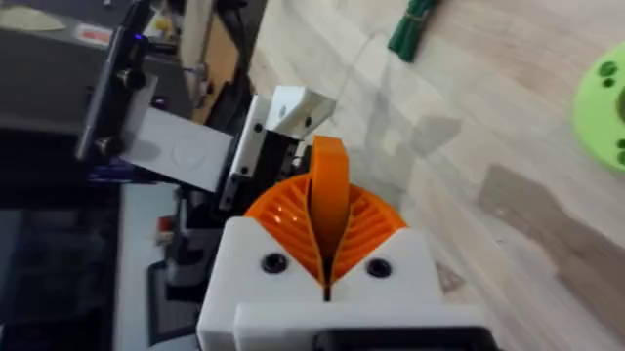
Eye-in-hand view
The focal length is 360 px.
Question: What distance separates the surface at column 93, row 292 from the camera? Give it in centimetres.
Answer: The depth is 322 cm.

Question: Please tell me the depth of the surface at column 330, row 199 as seen from the camera. Give it in centimetres.
Answer: The depth is 18 cm.

Question: Estimate the distance between the camera and the surface at column 163, row 44. Give it in centimetres.
Answer: The surface at column 163, row 44 sits about 314 cm away.

Question: Which is more close to camera, the surface at column 99, row 62 or the surface at column 460, row 213?
Answer: The surface at column 460, row 213 is the nearer one.

Question: Give the depth of the surface at column 254, row 119 relative to the camera. Give it in centimetres.
Answer: The depth is 31 cm.

Question: I want to know how far the surface at column 460, row 213 is from the surface at column 163, row 44. Give it in centimetres.
Answer: Roughly 338 cm.

Question: I want to know how far the surface at column 163, row 43 is from the camera. Give it in centimetres.
Answer: Depth: 317 cm.

